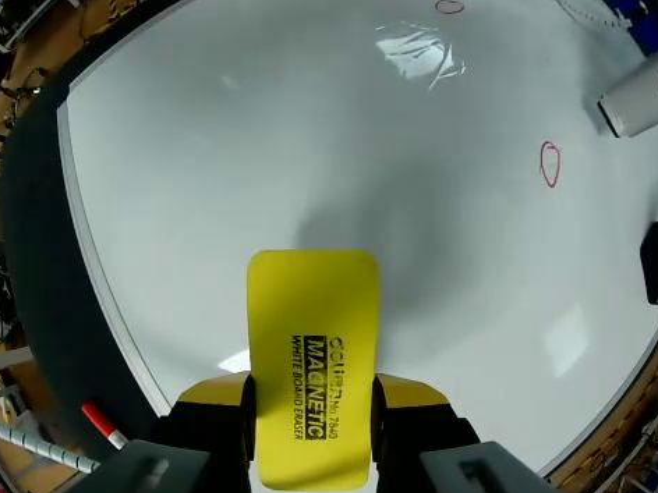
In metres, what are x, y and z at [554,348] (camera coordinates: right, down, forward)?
(0.176, 0.078, 0.168)

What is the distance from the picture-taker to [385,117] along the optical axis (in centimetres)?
17.9

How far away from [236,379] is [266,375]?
0.011 m

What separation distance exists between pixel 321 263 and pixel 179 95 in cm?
18.7

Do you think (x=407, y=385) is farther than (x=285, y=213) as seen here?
No

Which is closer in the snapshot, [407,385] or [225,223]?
[407,385]

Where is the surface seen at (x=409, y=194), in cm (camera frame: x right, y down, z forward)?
(5.0, -3.2, 17.6)

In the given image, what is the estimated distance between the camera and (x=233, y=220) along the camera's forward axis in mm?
175

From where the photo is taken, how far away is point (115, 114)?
0.600 feet

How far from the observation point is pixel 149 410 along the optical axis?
170 mm

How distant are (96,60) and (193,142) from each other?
19.7 centimetres

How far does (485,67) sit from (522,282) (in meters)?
0.170

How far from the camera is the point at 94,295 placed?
0.175 m

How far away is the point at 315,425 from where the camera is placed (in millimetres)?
89

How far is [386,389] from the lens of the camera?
0.086 meters

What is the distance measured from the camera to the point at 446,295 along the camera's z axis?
17.1 cm

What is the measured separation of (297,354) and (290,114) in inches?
5.98

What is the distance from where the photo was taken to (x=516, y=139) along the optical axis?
0.178 metres

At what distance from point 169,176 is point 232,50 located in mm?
112

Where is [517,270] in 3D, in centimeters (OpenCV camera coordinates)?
(13.1, 1.6, 17.2)
